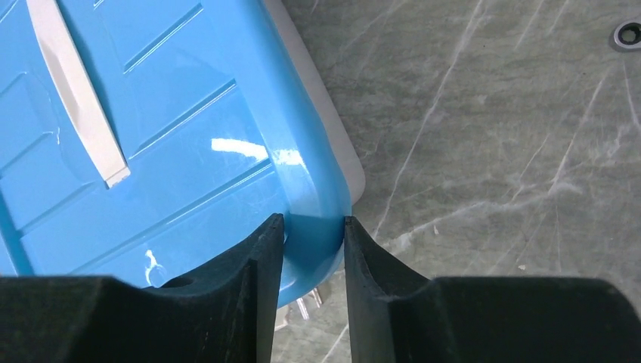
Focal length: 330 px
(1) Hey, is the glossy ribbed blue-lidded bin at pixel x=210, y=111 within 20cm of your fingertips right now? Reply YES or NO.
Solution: YES
